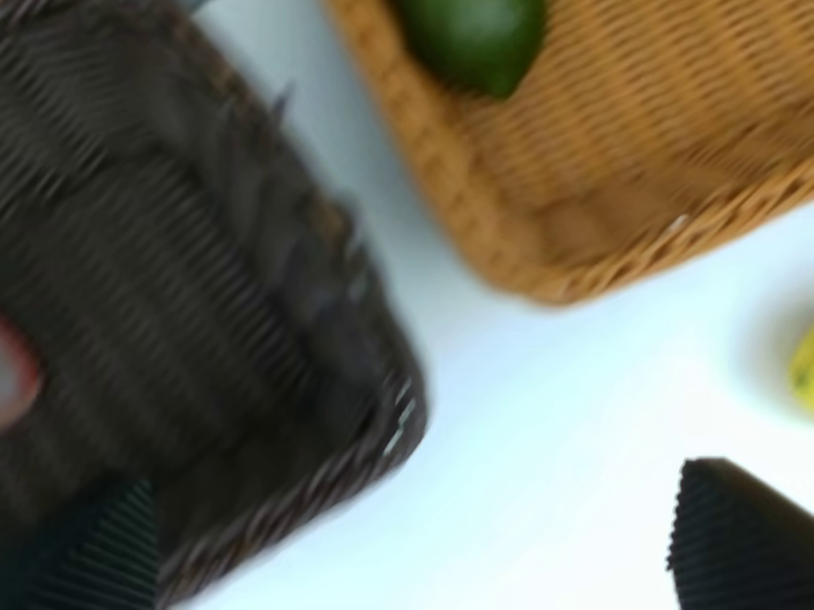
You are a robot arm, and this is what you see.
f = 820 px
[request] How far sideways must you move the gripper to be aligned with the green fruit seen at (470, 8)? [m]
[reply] 0.029 m to the right
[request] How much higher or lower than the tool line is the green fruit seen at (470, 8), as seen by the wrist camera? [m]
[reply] 0.052 m up
